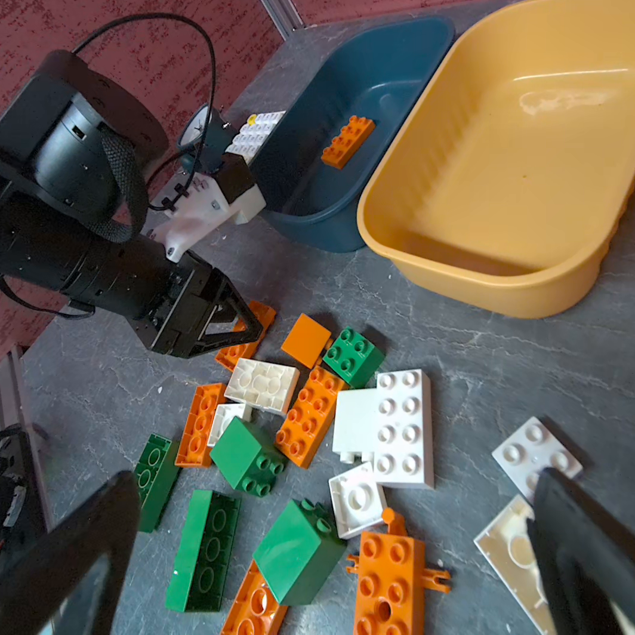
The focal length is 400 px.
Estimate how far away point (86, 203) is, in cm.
22.8
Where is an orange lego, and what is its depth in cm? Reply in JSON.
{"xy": [310, 417], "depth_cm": 29.6}
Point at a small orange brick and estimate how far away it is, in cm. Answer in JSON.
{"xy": [194, 449], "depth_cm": 34.0}
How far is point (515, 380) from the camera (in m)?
0.249
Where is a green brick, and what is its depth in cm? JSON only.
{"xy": [298, 554], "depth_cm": 22.9}
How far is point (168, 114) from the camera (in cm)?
71.2
